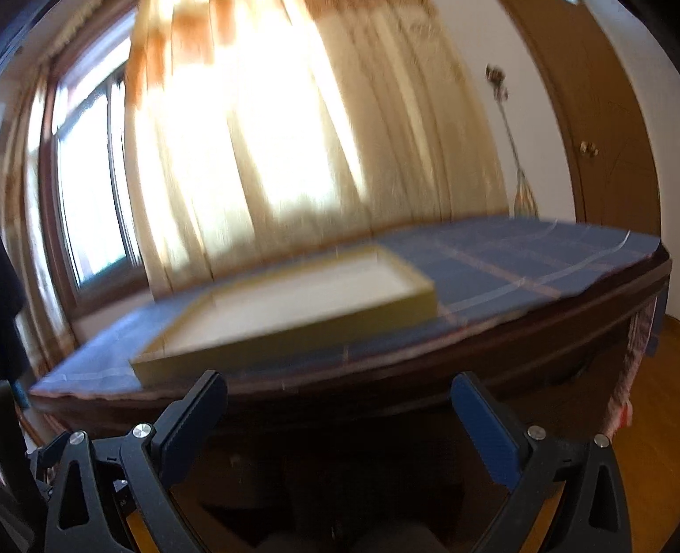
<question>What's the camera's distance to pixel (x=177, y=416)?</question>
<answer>6.7 centimeters.</answer>
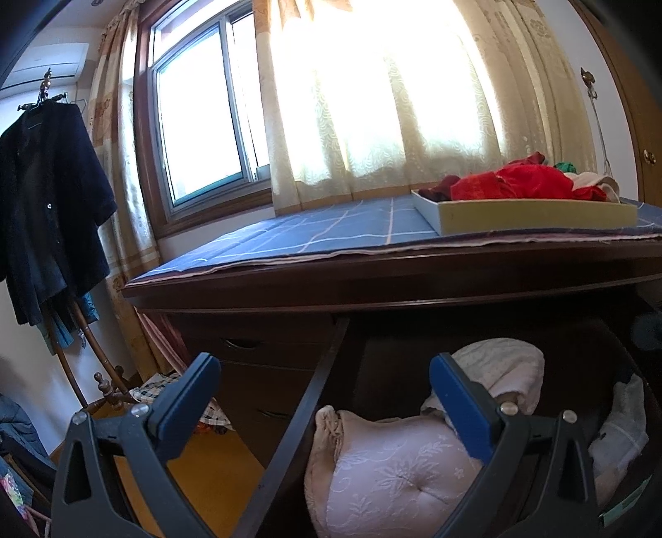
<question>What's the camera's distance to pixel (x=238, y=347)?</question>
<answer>36.0 centimeters.</answer>
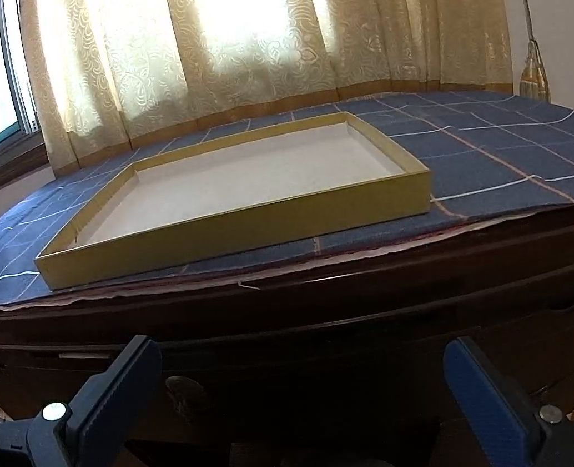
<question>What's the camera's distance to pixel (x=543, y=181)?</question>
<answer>21.9 centimeters.</answer>
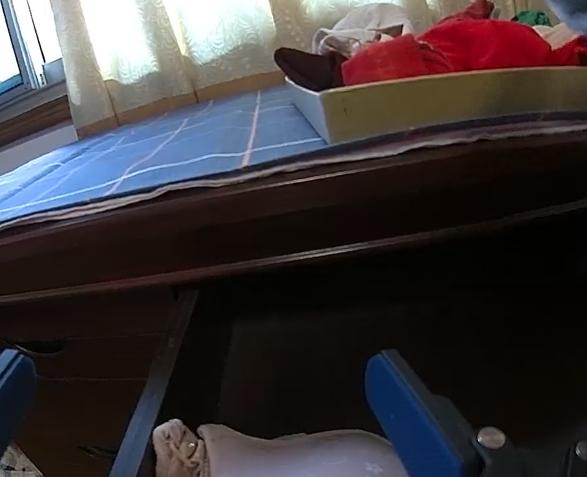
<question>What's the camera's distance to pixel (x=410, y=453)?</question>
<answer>8.4 centimeters.</answer>
